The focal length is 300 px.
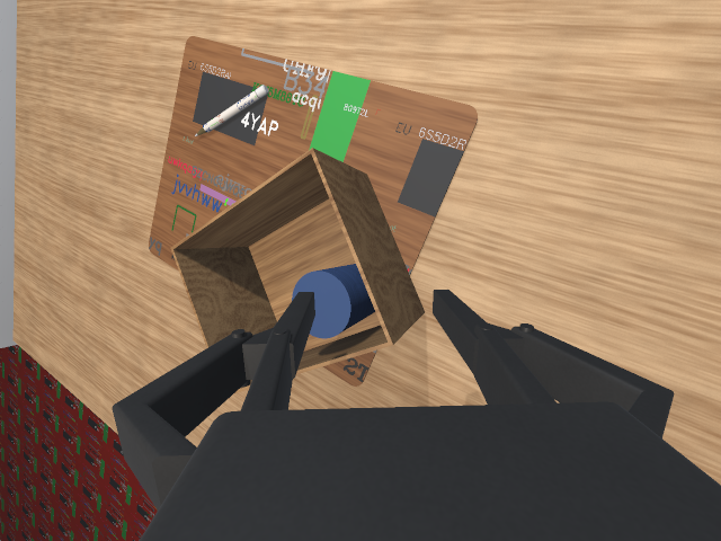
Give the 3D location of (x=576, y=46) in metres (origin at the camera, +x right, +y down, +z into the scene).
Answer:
(0.147, -0.152, 0.207)

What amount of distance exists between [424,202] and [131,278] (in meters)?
0.44

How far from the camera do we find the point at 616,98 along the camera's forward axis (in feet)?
0.66

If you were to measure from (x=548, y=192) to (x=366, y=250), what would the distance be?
141 mm

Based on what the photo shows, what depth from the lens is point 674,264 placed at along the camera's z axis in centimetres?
19.7

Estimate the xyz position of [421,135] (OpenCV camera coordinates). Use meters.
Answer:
(0.051, -0.112, 0.252)

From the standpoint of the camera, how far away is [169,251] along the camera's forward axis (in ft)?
1.31

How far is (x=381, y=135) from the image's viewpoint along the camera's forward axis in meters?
0.27

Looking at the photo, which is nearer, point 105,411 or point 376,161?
point 376,161

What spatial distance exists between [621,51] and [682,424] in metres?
0.25

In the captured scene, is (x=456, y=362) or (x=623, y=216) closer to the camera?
(x=623, y=216)

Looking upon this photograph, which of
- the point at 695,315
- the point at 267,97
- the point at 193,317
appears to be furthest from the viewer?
the point at 193,317

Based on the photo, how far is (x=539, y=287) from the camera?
230 millimetres

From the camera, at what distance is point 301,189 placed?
0.24m

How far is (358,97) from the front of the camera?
0.890 feet

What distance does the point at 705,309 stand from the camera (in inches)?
7.60

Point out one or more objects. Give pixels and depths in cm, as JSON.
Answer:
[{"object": "cylinder", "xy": [336, 299], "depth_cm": 20.6}, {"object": "pen", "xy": [234, 109], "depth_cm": 32.1}, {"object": "bin", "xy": [290, 244], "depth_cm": 31.4}]

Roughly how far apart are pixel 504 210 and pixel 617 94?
9.8 cm
